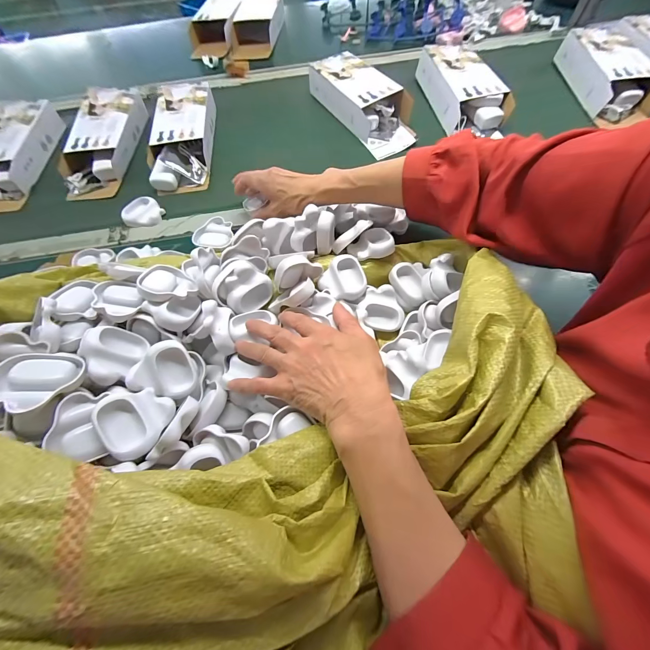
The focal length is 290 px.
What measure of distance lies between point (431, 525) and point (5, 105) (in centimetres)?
96.4

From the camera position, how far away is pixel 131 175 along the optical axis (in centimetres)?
55.4

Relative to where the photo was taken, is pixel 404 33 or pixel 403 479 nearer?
pixel 403 479

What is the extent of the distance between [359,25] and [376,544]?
1.06 m

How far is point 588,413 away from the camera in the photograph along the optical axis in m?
0.21

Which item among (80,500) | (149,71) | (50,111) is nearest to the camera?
(80,500)

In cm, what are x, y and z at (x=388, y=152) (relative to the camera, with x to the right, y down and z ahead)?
(11.9, -32.0, 53.1)

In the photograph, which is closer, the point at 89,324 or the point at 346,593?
the point at 346,593

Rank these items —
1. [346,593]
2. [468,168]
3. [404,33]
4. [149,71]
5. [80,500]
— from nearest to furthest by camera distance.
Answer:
[80,500] < [346,593] < [468,168] < [404,33] < [149,71]

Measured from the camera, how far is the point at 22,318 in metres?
0.33

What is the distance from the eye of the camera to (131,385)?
0.29 metres

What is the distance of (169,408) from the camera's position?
285mm

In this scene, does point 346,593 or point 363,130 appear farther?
point 363,130

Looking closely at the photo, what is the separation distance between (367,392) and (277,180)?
312 millimetres

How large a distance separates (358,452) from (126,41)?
232.7 cm

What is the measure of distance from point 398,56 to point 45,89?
77.20 inches

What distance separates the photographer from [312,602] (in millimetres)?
179

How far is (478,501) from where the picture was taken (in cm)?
21.4

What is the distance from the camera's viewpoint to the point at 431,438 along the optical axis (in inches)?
9.11

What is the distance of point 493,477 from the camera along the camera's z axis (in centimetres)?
21.2

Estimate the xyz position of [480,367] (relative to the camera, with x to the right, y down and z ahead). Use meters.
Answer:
(0.130, 0.035, 0.239)

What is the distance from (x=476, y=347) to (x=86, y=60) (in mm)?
2365

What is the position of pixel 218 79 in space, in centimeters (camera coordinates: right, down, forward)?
(-24.6, -56.7, 66.0)
